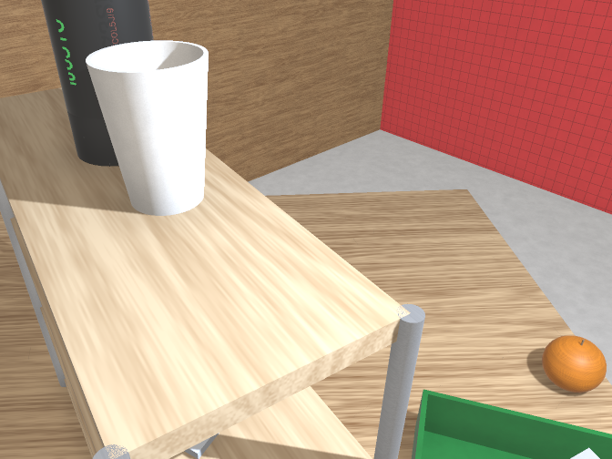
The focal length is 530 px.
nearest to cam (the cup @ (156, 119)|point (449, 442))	the cup @ (156, 119)
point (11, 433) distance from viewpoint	69.5 centimeters
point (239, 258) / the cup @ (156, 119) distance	9.7 centimeters
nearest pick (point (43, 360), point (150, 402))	point (150, 402)
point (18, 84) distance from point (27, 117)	187.3 centimeters
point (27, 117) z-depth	50.2 centimeters
